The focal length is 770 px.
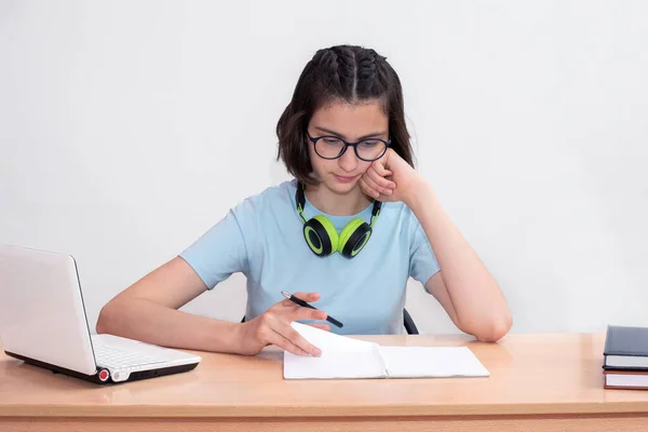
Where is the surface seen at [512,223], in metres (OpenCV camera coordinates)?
(0.76, 0.03, 3.12)

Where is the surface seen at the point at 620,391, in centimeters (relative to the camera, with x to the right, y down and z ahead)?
(53, 32, 139)

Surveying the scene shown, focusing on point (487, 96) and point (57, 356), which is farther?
point (487, 96)

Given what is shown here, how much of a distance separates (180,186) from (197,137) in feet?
0.66

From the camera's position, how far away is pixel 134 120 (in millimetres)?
3012

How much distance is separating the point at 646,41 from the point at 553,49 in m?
0.37

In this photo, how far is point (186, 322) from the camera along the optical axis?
169 cm

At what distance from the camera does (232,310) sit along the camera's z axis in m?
3.13

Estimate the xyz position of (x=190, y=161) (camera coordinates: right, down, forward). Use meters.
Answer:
(-0.52, -0.21, 3.04)

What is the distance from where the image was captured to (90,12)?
117 inches

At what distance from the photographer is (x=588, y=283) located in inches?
124

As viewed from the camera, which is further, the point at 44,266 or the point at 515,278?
the point at 515,278

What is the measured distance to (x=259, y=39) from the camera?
9.92ft

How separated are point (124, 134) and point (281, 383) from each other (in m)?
1.86

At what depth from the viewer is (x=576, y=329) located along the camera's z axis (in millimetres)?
3176

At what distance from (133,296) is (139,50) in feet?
4.88

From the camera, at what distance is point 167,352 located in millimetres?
1549

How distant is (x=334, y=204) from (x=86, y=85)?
1.41 metres

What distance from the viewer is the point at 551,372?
1508 mm

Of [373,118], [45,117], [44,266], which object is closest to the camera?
[44,266]

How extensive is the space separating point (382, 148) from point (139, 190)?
143 cm

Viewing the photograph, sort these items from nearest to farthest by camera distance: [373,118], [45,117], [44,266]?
[44,266] → [373,118] → [45,117]

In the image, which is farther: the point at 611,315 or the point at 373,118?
the point at 611,315
